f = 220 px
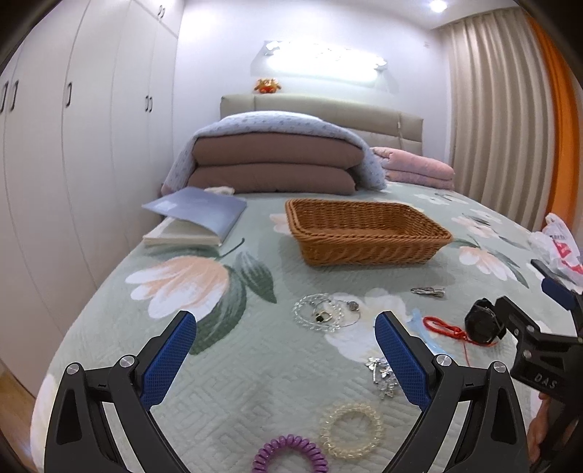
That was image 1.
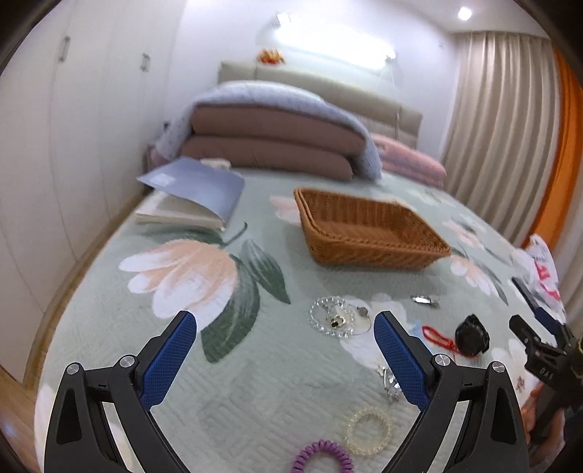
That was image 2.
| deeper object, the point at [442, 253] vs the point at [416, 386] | point at [442, 253] |
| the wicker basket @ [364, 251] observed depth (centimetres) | 31 |
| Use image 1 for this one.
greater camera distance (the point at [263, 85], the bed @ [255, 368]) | point at [263, 85] |
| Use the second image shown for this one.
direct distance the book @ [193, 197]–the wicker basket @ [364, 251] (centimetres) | 29 |
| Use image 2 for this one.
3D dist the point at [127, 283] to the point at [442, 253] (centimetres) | 48 |
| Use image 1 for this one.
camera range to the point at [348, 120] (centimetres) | 164 |
